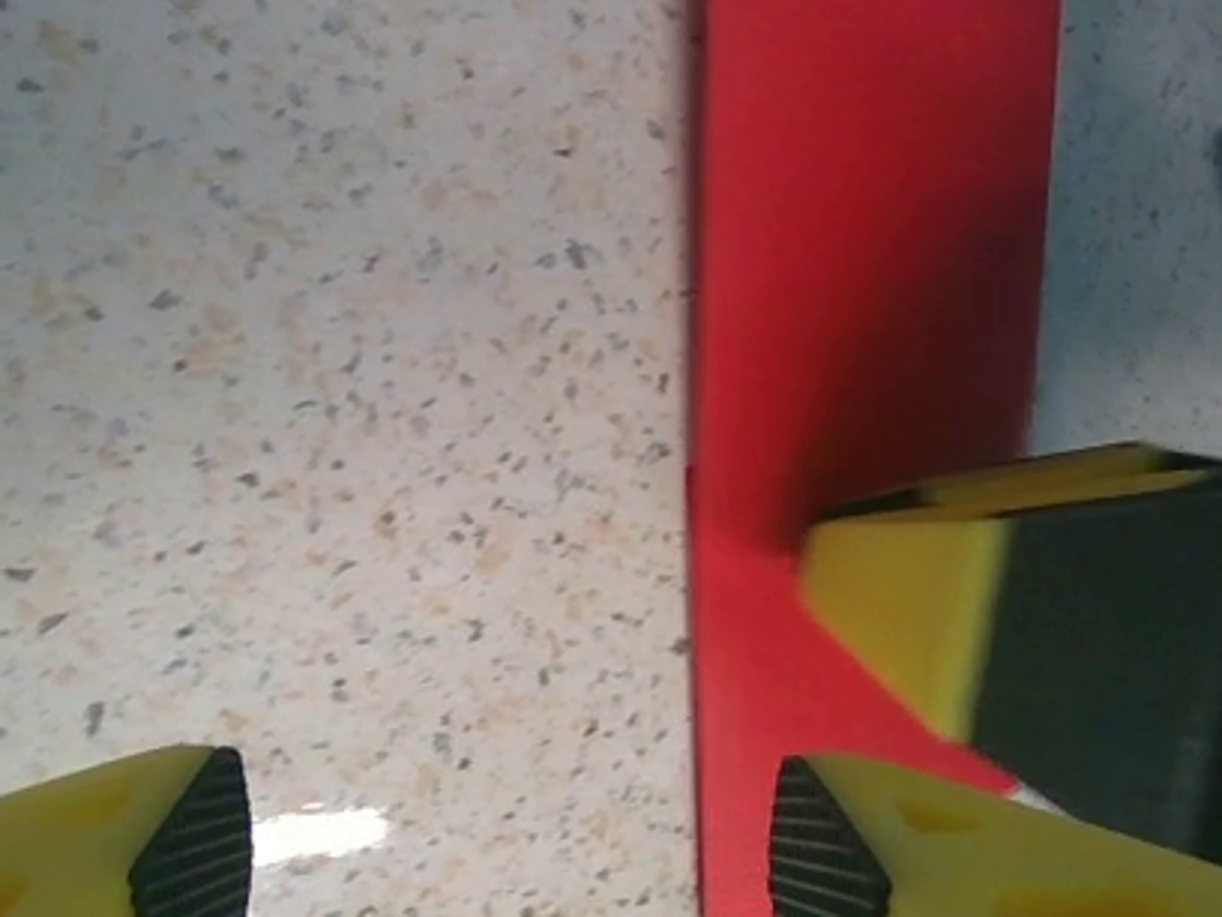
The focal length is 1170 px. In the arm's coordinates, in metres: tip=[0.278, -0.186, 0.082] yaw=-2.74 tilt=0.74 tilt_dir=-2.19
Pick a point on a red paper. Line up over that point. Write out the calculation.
Red paper: pixel (885, 19)
Spot straight below the gripper: (167, 590)
Error right in the image ~ 0.135 m
Error up in the image ~ 0.086 m
Image right, in the arm's axes = (cos(yaw), sin(yaw)) = (cos(-2.74), sin(-2.74)) = (-0.920, -0.391)
Image up, in the arm's axes = (-sin(yaw), cos(yaw)) = (0.391, -0.920)
Move = error right * image right + error up * image up = 0.135 * (-0.920, -0.391) + 0.086 * (0.391, -0.920) = (-0.091, -0.132) m
Goal = tip + move = (0.278, -0.186) + (-0.091, -0.132) = (0.187, -0.318) m
Length of the move = sqrt((-0.091)**2 + (-0.132)**2) = 0.160 m
Lined up before moving (within 0.02 m)? 0.160 >= 0.02, so no
